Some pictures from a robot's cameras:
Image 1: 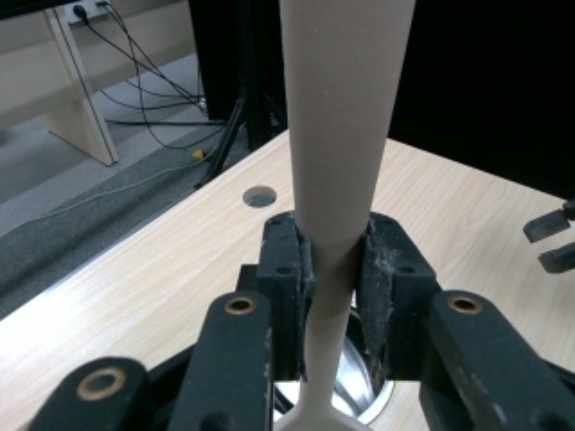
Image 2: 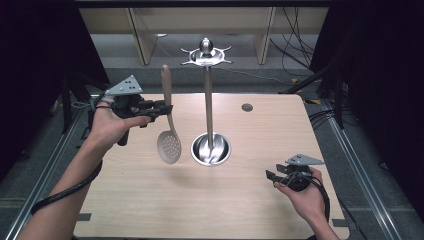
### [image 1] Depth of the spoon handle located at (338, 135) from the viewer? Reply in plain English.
Measured from the camera, the spoon handle located at (338, 135) is 0.073m away.

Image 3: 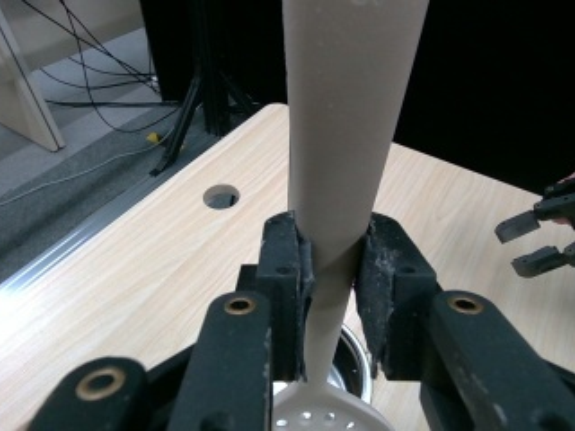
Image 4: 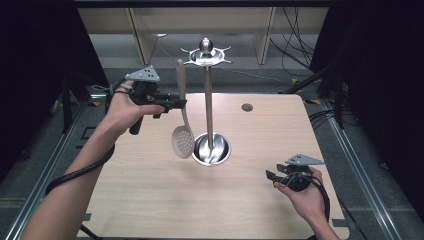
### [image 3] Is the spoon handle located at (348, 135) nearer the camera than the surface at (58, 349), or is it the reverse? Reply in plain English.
Of the spoon handle located at (348, 135) and the surface at (58, 349), the lower depth value goes to the spoon handle located at (348, 135).

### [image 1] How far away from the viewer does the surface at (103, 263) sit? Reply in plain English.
The surface at (103, 263) appears at a camera distance of 0.477m.

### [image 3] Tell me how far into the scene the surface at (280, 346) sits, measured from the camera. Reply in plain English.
The distance from the camera to the surface at (280, 346) is 0.080m.

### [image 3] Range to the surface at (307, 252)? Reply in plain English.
The distance from the camera to the surface at (307, 252) is 0.093m.

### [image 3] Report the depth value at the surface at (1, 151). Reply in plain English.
From the lens, the surface at (1, 151) is about 1.504m away.

